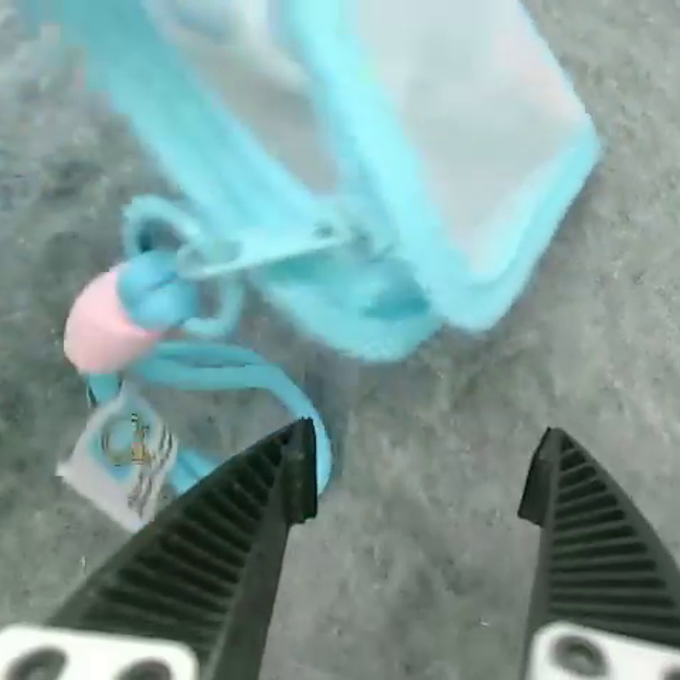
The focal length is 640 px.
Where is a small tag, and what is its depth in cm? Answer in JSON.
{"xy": [121, 461], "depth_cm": 18.4}
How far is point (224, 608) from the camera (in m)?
0.085
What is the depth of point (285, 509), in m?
0.118
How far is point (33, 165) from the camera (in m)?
0.201
